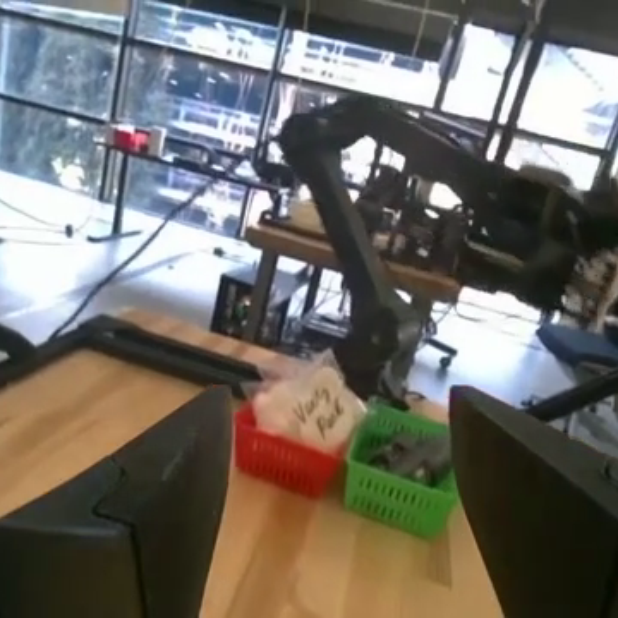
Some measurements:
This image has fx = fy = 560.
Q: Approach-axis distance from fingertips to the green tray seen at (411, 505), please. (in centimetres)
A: ~32.7 centimetres
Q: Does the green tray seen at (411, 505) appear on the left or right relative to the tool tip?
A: Right
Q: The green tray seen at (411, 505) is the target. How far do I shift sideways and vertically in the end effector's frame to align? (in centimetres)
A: 9.3 centimetres to the right, then 28.7 centimetres down
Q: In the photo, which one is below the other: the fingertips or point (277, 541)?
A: Point (277, 541)
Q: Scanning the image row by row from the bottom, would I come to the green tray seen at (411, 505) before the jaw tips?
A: Yes
